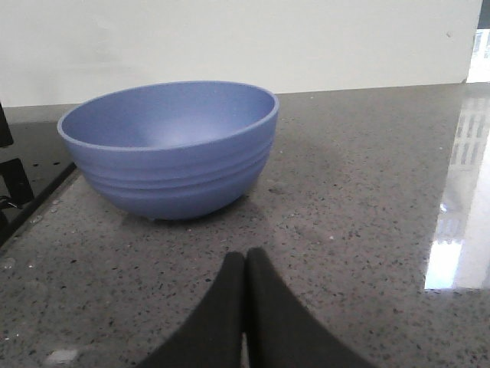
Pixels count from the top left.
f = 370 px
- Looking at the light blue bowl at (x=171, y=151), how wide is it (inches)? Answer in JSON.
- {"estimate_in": 4.7}
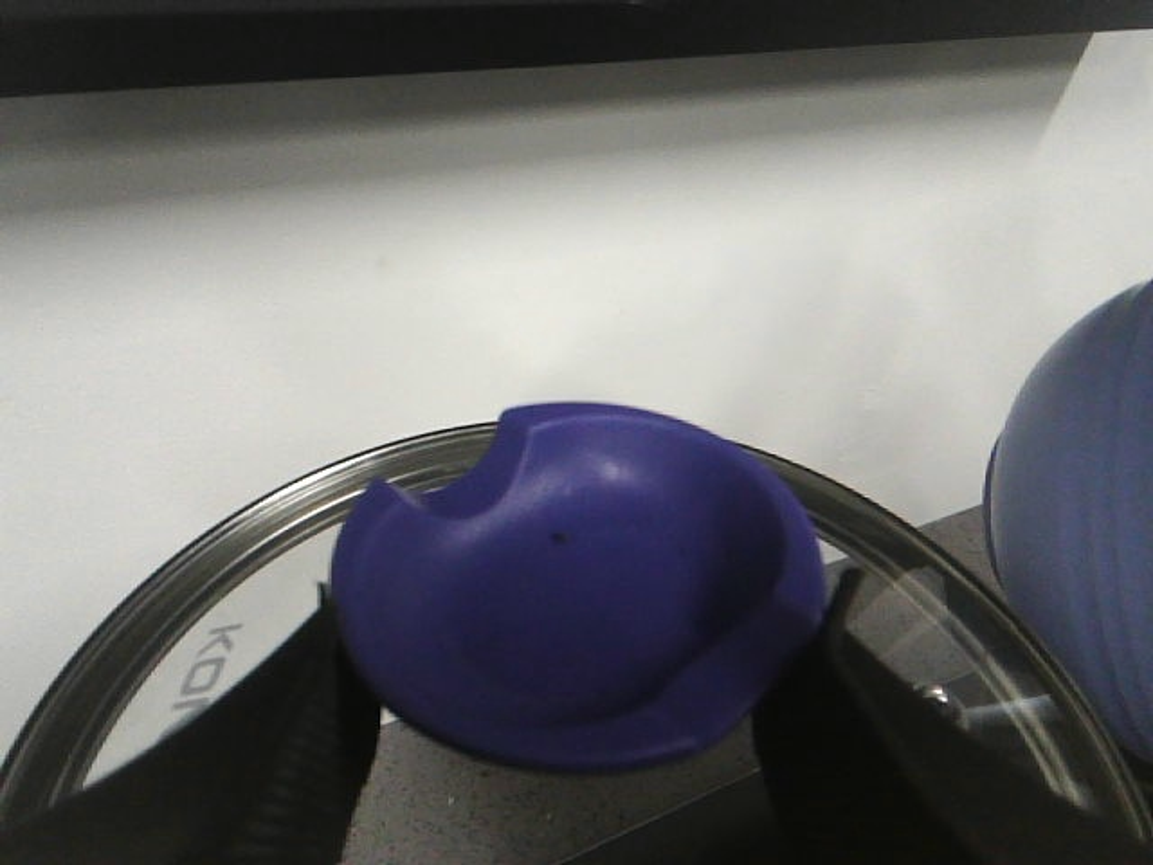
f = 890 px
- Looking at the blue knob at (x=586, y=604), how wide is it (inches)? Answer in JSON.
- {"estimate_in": 2.2}
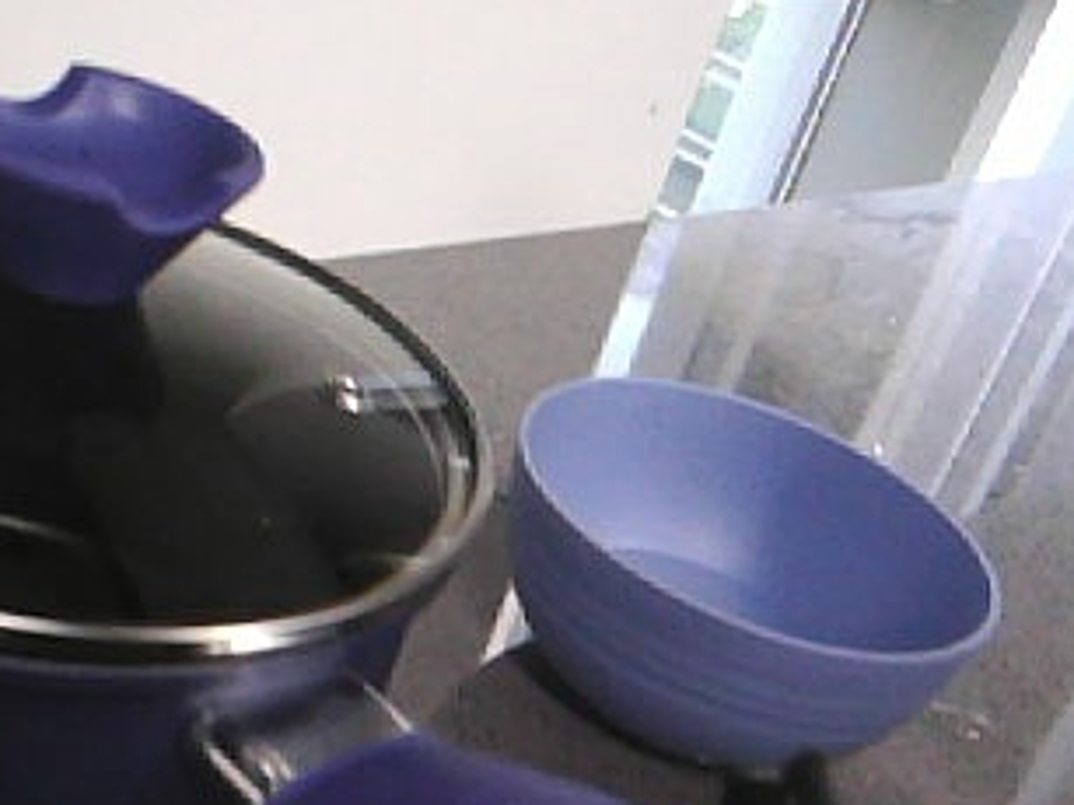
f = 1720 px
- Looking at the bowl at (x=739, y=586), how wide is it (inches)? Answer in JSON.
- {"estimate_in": 4.9}
